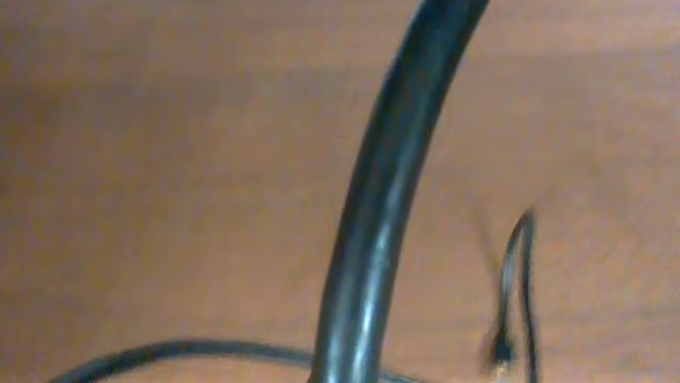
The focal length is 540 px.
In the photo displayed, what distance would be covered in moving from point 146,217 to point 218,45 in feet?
0.595

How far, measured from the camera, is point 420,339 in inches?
15.88

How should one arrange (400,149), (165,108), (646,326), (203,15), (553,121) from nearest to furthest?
(400,149), (646,326), (553,121), (165,108), (203,15)

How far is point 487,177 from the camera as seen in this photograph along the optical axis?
1.457 ft

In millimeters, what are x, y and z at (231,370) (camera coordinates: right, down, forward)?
(-85, 140, 413)

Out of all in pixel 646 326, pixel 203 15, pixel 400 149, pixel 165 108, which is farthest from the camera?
pixel 203 15

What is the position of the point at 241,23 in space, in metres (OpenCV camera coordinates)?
(-0.096, -0.163, 0.537)

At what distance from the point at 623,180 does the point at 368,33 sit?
0.849 feet

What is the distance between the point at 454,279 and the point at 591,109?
19.0 cm

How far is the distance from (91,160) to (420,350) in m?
0.342

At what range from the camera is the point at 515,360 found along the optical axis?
388 mm

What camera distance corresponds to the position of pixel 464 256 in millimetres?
422

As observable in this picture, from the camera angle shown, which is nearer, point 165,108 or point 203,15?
point 165,108

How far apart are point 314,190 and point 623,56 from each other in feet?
0.965

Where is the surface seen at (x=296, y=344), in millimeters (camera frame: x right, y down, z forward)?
(-34, 120, 414)

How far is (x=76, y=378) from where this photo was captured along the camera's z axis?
42.7 centimetres

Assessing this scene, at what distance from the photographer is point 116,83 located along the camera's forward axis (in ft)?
1.743

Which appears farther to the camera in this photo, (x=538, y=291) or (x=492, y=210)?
(x=492, y=210)

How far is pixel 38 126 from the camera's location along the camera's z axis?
0.525 metres

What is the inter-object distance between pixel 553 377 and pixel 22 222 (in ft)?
1.543

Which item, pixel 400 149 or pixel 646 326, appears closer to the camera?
pixel 400 149

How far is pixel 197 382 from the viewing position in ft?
1.358

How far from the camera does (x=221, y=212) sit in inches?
18.30
